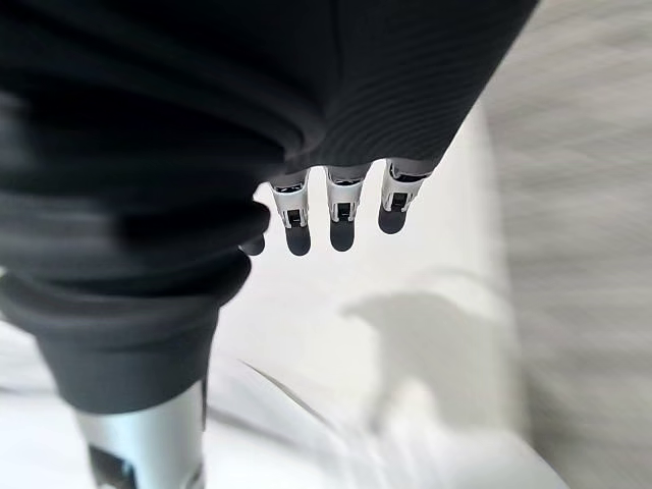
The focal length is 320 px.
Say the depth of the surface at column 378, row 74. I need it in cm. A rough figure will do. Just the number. 7
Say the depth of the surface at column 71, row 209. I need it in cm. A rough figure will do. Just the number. 4
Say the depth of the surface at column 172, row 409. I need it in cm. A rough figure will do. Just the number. 6
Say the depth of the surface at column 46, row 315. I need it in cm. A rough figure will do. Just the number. 5
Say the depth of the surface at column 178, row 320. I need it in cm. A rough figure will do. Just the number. 5
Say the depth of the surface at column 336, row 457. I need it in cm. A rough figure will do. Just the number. 22
